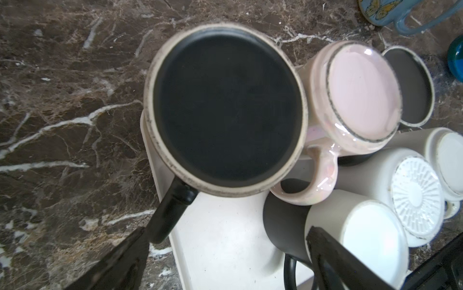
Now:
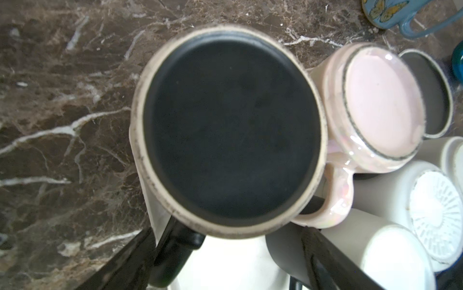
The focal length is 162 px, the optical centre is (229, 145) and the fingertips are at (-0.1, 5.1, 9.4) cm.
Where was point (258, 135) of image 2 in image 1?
[250, 118]
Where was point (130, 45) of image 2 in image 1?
[139, 44]
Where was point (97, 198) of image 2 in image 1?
[112, 181]
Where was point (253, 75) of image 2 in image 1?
[248, 67]
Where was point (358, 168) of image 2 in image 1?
[342, 151]
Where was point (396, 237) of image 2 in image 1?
[374, 210]
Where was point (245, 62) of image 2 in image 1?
[242, 56]
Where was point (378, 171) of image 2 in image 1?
[359, 152]
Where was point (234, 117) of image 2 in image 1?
[230, 101]
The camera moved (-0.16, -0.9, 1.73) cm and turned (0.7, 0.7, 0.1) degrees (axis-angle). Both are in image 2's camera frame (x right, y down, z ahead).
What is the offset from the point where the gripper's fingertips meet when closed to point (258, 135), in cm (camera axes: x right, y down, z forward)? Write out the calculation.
Match in image 1: (250, 118)
Lens distortion: small, but non-square pixels can throw off triangulation
Depth by eye ≈ 8.4 cm
Right of the camera = (x - centre x) × depth / focal length = (258 - 229) × 8.4 / 162 = 1.5 cm
Down from the camera = (y - centre y) × depth / focal length = (135 - 145) × 8.4 / 162 = -0.5 cm
From the fingertips = (right, down, depth) - fingertips = (1.5, -0.5, 8.4) - (-0.1, 5.1, 9.4) = (1.6, -5.6, -1.0) cm
Would closing now pinch that exact spot? no
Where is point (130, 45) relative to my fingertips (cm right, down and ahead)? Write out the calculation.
Match in image 1: (139, 44)
Lens distortion: small
Corrected for the turn = (139, 44) rotated by (-0.7, -0.7, -0.1) degrees = (137, 46)
Shift in x = 137 - 130 = 7 px, too small to triangulate
Depth by eye ≈ 18.4 cm
Right of the camera ≈ -11.3 cm
Down from the camera ≈ -10.6 cm
From the fingertips = (right, down, depth) - fingertips = (-11.3, -10.6, 18.4) - (-0.1, 5.1, 9.4) = (-11.2, -15.7, 9.0) cm
Would closing now pinch that exact spot? no
